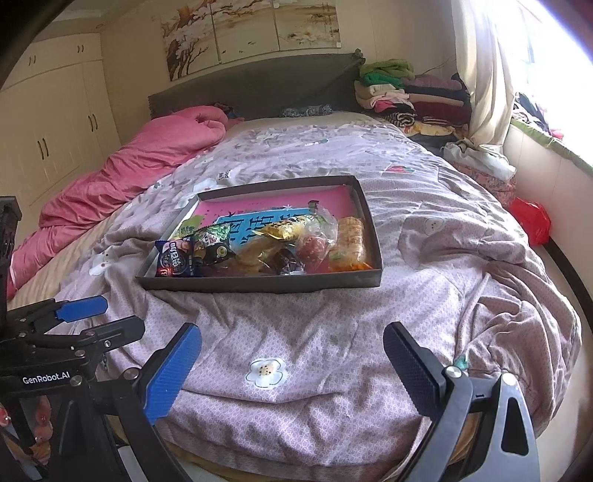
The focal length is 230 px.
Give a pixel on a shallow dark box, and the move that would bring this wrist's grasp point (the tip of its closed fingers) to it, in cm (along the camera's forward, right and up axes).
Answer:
[259,285], offset (9.9, -3.6, 1.0)

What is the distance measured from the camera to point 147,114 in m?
1.79

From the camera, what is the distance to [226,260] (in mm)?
242

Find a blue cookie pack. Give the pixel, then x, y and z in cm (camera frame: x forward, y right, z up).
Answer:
(174,259), at (25.3, -14.7, 0.0)

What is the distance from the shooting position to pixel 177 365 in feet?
0.27

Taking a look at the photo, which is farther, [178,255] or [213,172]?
[213,172]

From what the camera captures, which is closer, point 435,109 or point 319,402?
point 319,402

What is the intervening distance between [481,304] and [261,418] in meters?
0.25

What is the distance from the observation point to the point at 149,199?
1.756 feet

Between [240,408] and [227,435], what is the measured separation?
0.03m

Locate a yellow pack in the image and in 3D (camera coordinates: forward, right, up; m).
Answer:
(285, 228), at (0.243, -0.009, 0.033)

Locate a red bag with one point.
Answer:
(530, 220)

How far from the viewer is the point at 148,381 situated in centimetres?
6.0

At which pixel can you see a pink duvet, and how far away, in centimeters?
(148,163), 66.4 centimeters

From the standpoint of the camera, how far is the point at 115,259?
1.160 feet

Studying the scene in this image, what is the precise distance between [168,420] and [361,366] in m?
0.18

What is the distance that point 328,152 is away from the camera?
63.0 centimetres

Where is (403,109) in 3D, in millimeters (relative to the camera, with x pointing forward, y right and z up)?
(1253, 799, 1090)

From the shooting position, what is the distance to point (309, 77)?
1542 mm

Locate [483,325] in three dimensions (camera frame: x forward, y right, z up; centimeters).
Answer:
(17.3, 20.4, -7.1)

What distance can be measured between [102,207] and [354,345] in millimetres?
841

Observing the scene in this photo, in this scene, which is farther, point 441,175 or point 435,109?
point 435,109
